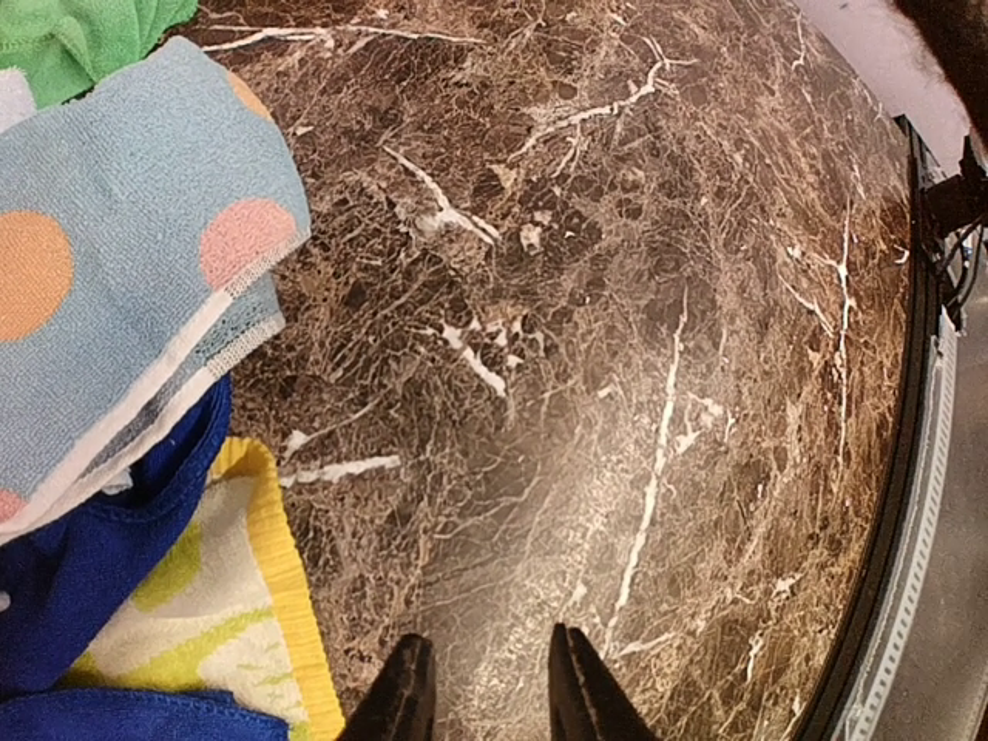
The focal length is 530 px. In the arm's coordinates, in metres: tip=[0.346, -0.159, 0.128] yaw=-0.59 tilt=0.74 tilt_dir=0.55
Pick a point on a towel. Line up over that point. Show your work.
Towel: pixel (221, 618)
Spot straight below the gripper: (386, 577)
Error right in the picture ≈ -0.064 m
Error up in the picture ≈ -0.015 m
Picture right, in the arm's axes = (cos(yaw), sin(yaw)) = (cos(-0.59), sin(-0.59)) = (0.831, -0.556)
Picture up, in the arm's axes = (-sin(yaw), cos(yaw)) = (0.556, 0.831)
Move = error right × picture right + error up × picture up = -0.064 × (0.831, -0.556) + (-0.015) × (0.556, 0.831) = (-0.062, 0.023) m
Goal = tip + move = (0.346, -0.159) + (-0.062, 0.023) = (0.284, -0.136) m
Distance to move = √((-0.062)² + 0.023²) = 0.066 m
Lined up before the move (within 0.02 m)? 0.066 ≥ 0.02, so no
